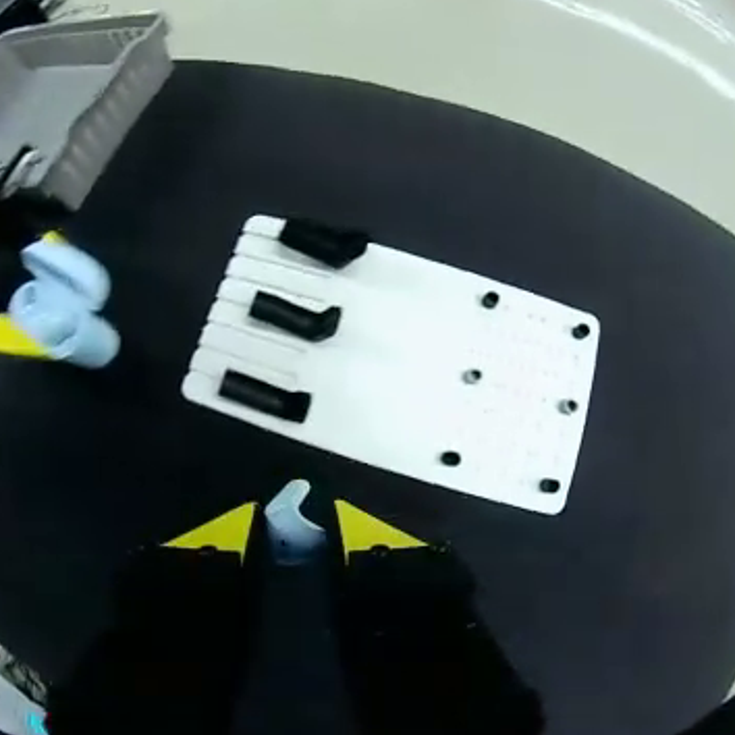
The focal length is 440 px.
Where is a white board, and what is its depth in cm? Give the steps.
Pixel: (443, 389)
Endpoints: (368, 464), (430, 261)
Apparent span = √((430 − 368)² + (464 − 261)²) = 212 px
True span ≈ 15.6 cm
Distance from the camera = focal length × true span ÷ apparent span = 440 × 15.6 ÷ 212 = 32.4 cm
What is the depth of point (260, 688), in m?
0.260
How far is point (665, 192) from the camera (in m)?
0.323
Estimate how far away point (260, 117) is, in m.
0.379
